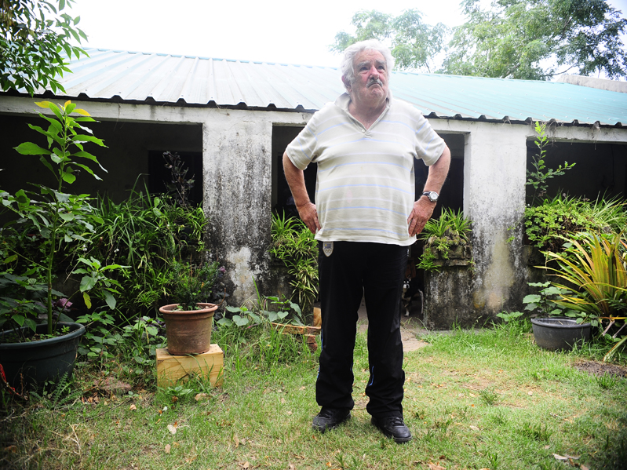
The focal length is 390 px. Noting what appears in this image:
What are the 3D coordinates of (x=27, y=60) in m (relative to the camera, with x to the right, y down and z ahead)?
(-1.75, -1.06, 2.37)

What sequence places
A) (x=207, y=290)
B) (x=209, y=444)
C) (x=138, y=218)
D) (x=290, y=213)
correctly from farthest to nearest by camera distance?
(x=290, y=213), (x=138, y=218), (x=207, y=290), (x=209, y=444)

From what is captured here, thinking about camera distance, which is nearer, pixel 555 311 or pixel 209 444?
pixel 209 444

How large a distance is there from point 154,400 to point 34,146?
1.79m

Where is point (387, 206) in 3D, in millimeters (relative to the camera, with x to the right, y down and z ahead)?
(382, -147, 2055)

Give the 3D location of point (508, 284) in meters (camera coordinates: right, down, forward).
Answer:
(2.37, 0.60, 4.82)

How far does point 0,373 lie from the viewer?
2.26 metres

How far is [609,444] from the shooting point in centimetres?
205

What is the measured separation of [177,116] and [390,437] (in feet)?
11.6

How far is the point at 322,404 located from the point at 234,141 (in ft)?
9.51

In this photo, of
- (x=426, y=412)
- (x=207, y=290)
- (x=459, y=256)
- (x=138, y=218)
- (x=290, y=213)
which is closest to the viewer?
(x=426, y=412)

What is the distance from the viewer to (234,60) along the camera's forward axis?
727 cm

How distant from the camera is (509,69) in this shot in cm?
1462

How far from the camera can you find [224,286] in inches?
160

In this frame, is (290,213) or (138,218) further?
(290,213)

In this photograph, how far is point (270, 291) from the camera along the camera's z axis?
4199mm

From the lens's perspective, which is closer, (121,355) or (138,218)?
(121,355)

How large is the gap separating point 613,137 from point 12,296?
21.6 feet

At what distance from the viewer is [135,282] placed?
3700 millimetres

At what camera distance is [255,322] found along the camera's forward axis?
147 inches

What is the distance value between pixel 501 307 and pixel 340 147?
3683 mm

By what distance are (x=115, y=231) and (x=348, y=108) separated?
2697 mm

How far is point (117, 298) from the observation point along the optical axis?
3.73m
